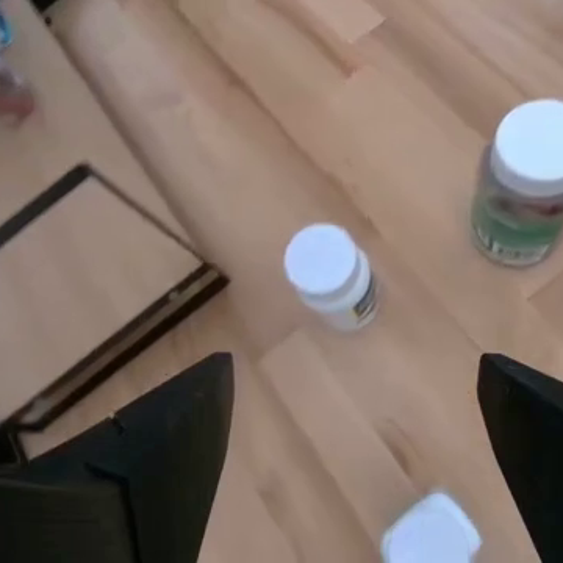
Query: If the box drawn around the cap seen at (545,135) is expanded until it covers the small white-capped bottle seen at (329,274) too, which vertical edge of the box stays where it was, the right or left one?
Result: right
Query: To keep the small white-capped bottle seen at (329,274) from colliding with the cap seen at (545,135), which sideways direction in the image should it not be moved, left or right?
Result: right
